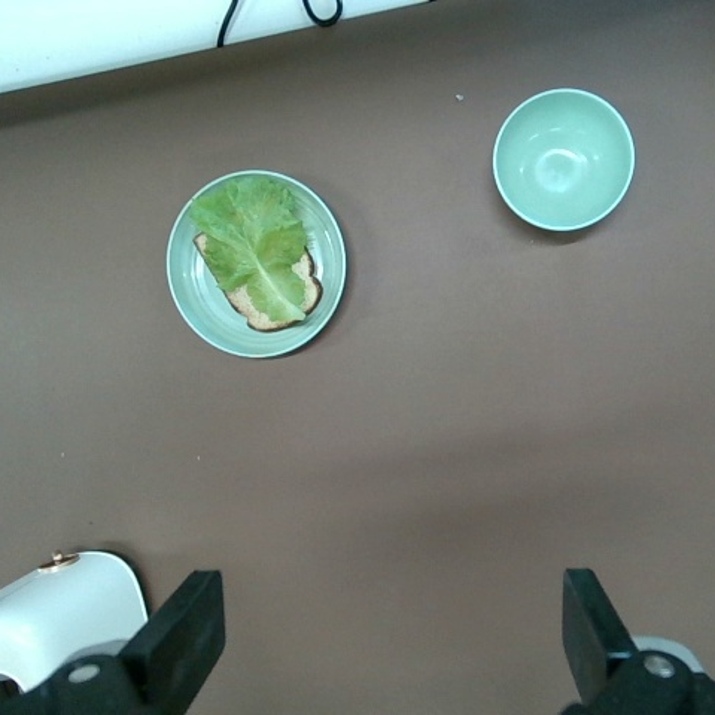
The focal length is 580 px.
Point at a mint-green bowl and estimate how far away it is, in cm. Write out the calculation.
Position in the image: (563, 155)
Edges: (563, 88), (563, 230)
Apparent size = 230 - 88 = 142 px
Real size ≈ 13.5 cm
Distance = focal length × real size / apparent size = 580 × 13.5 / 142 = 55.1 cm
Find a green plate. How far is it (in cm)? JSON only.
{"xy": [203, 304], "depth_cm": 64.1}
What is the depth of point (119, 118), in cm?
64.4
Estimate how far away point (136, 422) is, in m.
0.67
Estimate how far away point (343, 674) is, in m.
0.67
